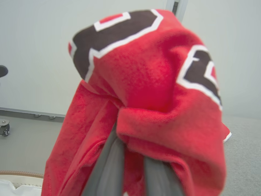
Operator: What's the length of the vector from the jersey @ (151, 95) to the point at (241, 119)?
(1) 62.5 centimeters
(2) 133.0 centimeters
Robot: 1
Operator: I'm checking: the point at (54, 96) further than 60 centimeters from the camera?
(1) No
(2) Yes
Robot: 2
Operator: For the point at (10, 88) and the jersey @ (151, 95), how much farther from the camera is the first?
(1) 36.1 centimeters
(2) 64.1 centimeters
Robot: 2
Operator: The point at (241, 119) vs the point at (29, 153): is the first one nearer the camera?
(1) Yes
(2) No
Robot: 1
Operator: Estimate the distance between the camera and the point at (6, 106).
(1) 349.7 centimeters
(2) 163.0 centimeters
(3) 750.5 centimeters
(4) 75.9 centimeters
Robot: 4
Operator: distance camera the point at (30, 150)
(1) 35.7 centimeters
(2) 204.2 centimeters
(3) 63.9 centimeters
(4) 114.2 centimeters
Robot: 3
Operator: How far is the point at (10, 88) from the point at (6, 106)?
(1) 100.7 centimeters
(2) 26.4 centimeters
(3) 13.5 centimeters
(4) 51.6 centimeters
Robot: 3
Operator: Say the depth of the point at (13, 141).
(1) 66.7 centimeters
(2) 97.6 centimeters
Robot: 1
